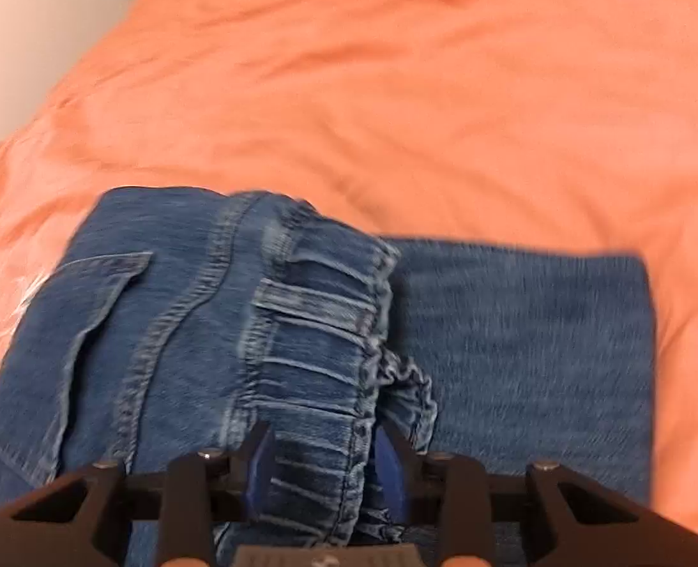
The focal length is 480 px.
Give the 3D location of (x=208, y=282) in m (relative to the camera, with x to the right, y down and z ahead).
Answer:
(-0.069, -0.001, 0.230)

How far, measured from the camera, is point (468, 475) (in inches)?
3.37

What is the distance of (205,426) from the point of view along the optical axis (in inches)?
7.41

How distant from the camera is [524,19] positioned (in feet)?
1.258

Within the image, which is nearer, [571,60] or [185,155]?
[571,60]

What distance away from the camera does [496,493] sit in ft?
0.272

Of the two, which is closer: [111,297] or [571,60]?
[111,297]

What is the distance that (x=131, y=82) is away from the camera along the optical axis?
548 mm

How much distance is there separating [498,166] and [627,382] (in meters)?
0.162

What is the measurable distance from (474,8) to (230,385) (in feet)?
1.405

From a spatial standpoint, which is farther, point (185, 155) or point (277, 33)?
point (277, 33)

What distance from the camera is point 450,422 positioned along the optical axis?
20.3 cm

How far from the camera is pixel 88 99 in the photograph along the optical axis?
562mm

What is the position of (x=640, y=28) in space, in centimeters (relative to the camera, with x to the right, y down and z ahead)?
(27.3, -24.5, 34.0)

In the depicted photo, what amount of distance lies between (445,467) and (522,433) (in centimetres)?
11.9

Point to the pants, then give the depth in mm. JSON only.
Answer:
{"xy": [218, 349], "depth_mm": 207}

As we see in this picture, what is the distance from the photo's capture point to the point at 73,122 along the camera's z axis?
529mm

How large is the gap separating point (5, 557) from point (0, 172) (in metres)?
0.680
